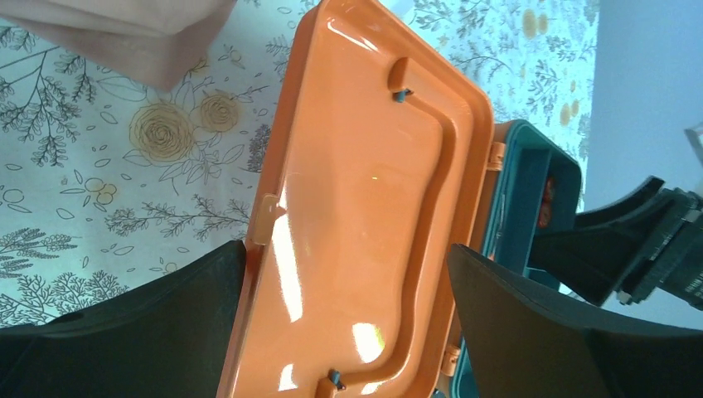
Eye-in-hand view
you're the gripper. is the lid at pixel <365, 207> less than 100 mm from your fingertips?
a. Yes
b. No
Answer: a.
